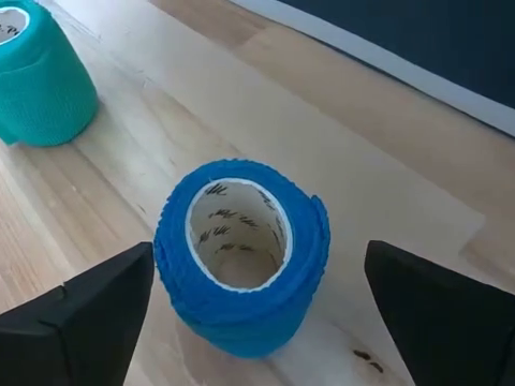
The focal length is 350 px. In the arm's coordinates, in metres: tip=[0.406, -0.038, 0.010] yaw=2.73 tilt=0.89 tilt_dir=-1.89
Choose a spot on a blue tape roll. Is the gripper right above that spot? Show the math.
Blue tape roll: pixel (243, 255)
Going straight down, the gripper lands at: (264, 280)
Gap right in the image ≈ -0.008 m
Gap up in the image ≈ 0.011 m
Image right, in the arm's axes = (cos(yaw), sin(yaw)) = (cos(2.73), sin(2.73)) = (-0.916, 0.400)
Image up, in the arm's axes = (-sin(yaw), cos(yaw)) = (-0.400, -0.916)
Move = gap right × image right + gap up × image up = -0.008 × (-0.916, 0.400) + 0.011 × (-0.400, -0.916) = (0.003, -0.013) m
Target = tip + move = (0.406, -0.038) + (0.003, -0.013) = (0.409, -0.051) m
Length of the move = √(0.003² + (-0.013)²) = 0.013 m
Lined up (within 0.02 m)? 0.013 < 0.02, so yes
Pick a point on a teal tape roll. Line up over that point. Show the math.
Teal tape roll: pixel (17, 73)
Going straight down, the gripper lands at: (264, 280)
Gap right in the image ≈ -0.097 m
Gap up in the image ≈ 0.077 m
Image right, in the arm's axes = (cos(yaw), sin(yaw)) = (cos(2.73), sin(2.73)) = (-0.916, 0.400)
Image up, in the arm's axes = (-sin(yaw), cos(yaw)) = (-0.400, -0.916)
Move = gap right × image right + gap up × image up = -0.097 × (-0.916, 0.400) + 0.077 × (-0.400, -0.916) = (0.058, -0.109) m
Target = tip + move = (0.406, -0.038) + (0.058, -0.109) = (0.464, -0.147) m
Length of the move = √(0.058² + (-0.109)²) = 0.123 m
Lined up to begin with (within 0.02 m)? 0.123 ≥ 0.02, so no
